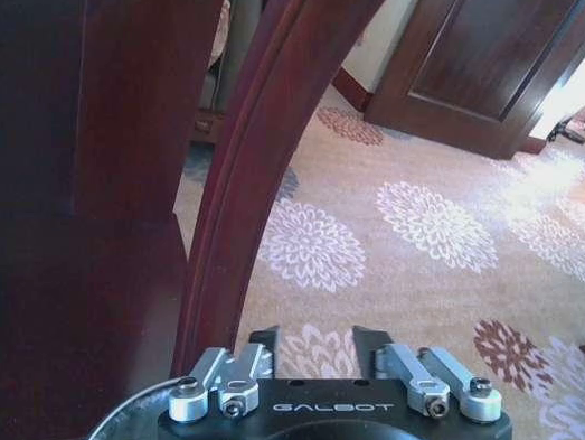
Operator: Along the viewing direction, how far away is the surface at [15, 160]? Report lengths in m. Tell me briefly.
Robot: The z-distance from the camera to the surface at [15, 160] is 0.685 metres.
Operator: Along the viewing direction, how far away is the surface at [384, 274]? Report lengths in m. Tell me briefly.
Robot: The z-distance from the camera to the surface at [384, 274] is 1.113 metres.
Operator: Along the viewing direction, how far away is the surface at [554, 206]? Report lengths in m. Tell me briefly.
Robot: The z-distance from the camera to the surface at [554, 206] is 1.968 metres.
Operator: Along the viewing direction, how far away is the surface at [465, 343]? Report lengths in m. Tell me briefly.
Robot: The z-distance from the camera to the surface at [465, 343] is 1.020 metres.
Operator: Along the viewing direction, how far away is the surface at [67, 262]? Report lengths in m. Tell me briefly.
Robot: The z-distance from the camera to the surface at [67, 262] is 0.703 metres.
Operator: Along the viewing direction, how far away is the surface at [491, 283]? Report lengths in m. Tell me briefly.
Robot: The z-distance from the camera to the surface at [491, 283] is 1.263 metres.
